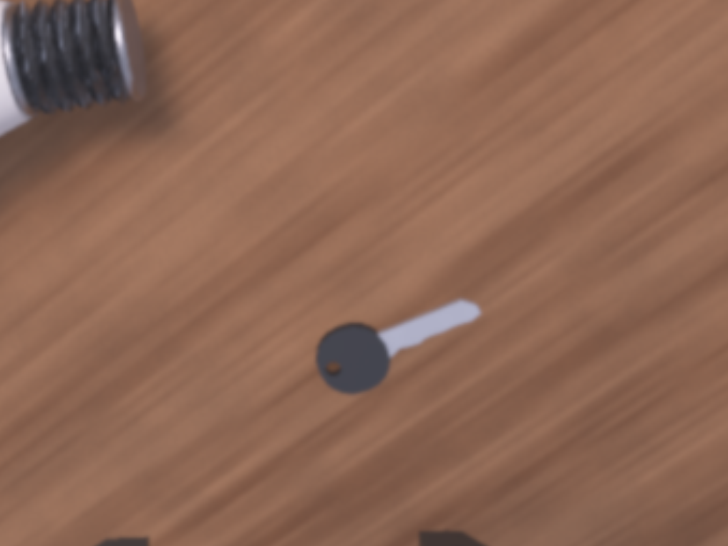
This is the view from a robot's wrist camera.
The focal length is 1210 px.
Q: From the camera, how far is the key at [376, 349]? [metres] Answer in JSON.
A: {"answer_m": 0.312}
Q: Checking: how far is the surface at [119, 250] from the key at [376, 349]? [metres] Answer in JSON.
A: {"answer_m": 0.070}
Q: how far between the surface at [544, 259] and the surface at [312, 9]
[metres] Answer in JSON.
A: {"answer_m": 0.085}
